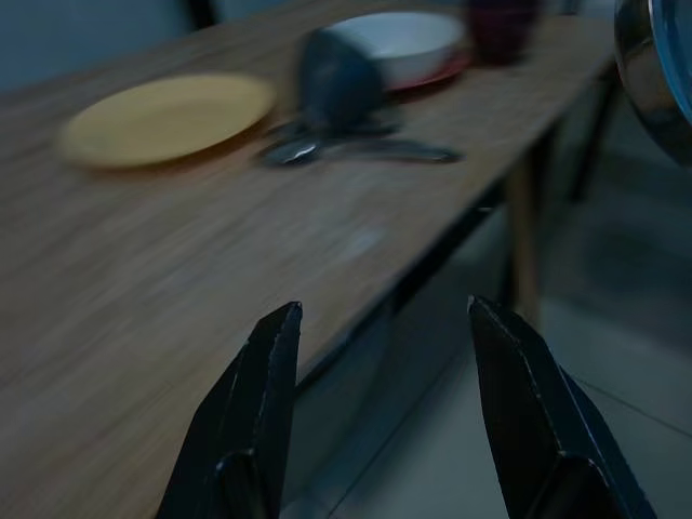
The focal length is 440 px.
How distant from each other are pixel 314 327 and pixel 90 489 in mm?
110

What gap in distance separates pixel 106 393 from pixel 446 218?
210mm

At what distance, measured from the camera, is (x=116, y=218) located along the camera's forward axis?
0.304 metres

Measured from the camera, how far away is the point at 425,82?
44.0 cm

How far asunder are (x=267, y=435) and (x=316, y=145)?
30.7 cm

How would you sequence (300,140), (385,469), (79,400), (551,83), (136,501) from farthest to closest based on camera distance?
(385,469), (551,83), (300,140), (79,400), (136,501)

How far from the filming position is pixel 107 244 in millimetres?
283

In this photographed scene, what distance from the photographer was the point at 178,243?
276mm

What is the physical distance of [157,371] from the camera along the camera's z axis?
0.671 ft

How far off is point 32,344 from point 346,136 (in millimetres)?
260

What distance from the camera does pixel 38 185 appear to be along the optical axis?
0.352 metres

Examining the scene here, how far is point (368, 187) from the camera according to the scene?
0.304 meters

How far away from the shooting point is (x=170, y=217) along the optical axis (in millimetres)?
298

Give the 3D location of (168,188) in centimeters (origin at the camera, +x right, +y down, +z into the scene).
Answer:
(-13.3, -5.0, 32.7)

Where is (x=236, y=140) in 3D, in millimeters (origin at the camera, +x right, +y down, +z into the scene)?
(-94, -99, 375)

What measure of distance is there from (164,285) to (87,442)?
0.090 metres

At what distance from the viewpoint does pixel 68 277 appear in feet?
0.864

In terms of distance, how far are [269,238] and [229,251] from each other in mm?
25

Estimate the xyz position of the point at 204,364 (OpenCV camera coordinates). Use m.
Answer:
(-0.066, 0.050, 0.204)

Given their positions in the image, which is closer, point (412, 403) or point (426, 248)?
point (426, 248)

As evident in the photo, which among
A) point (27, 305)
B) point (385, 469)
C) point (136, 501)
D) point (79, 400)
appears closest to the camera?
point (136, 501)

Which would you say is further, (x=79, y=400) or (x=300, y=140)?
(x=300, y=140)

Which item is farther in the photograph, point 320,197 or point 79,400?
point 320,197
